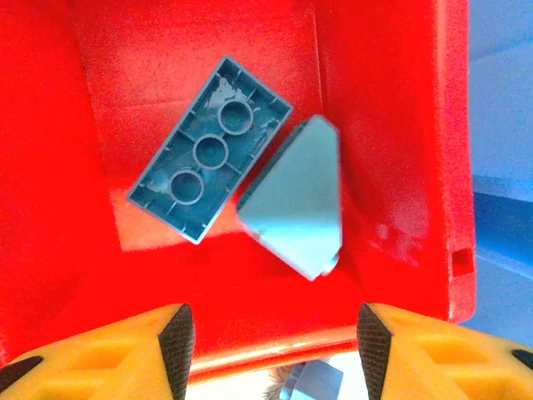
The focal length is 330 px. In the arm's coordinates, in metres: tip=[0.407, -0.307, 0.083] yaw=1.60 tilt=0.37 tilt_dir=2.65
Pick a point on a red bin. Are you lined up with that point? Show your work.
Red bin: at (208, 275)
Where the gripper would land: (250, 258)
Error right in the image ~ -0.019 m
Error up in the image ~ -0.006 m
Image right, in the arm's axes = (cos(yaw), sin(yaw)) = (cos(1.60), sin(1.60)) = (-0.029, 1.000)
Image up, in the arm's axes = (-sin(yaw), cos(yaw)) = (-1.000, -0.029)
Move = error right * image right + error up * image up = -0.019 * (-0.029, 1.000) + (-0.006) * (-1.000, -0.029) = (0.007, -0.019) m
Goal = tip + move = (0.407, -0.307) + (0.007, -0.019) = (0.414, -0.326) m
Length of the move = sqrt(0.007**2 + (-0.019)**2) = 0.02025 m
Lined up (within 0.02 m)? 0.02025 >= 0.02, so no
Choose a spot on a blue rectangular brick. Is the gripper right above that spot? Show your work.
Blue rectangular brick: at (208, 150)
Where the gripper would land: (250, 258)
Error right in the image ~ -0.017 m
Error up in the image ~ 0.050 m
Image right, in the arm's axes = (cos(yaw), sin(yaw)) = (cos(1.60), sin(1.60)) = (-0.029, 1.000)
Image up, in the arm's axes = (-sin(yaw), cos(yaw)) = (-1.000, -0.029)
Move = error right * image right + error up * image up = -0.017 * (-0.029, 1.000) + 0.050 * (-1.000, -0.029) = (-0.050, -0.018) m
Goal = tip + move = (0.407, -0.307) + (-0.050, -0.018) = (0.357, -0.325) m
Length of the move = sqrt((-0.050)**2 + (-0.018)**2) = 0.053 m
Lined up (within 0.02 m)? 0.053 >= 0.02, so no
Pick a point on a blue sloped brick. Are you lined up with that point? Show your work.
Blue sloped brick: at (296, 200)
Where the gripper would land: (250, 258)
Error right in the image ~ 0.014 m
Error up in the image ~ 0.031 m
Image right, in the arm's axes = (cos(yaw), sin(yaw)) = (cos(1.60), sin(1.60)) = (-0.029, 1.000)
Image up, in the arm's axes = (-sin(yaw), cos(yaw)) = (-1.000, -0.029)
Move = error right * image right + error up * image up = 0.014 * (-0.029, 1.000) + 0.031 * (-1.000, -0.029) = (-0.031, 0.013) m
Goal = tip + move = (0.407, -0.307) + (-0.031, 0.013) = (0.376, -0.294) m
Length of the move = sqrt((-0.031)**2 + 0.013**2) = 0.034 m
Lined up (within 0.02 m)? 0.034 >= 0.02, so no
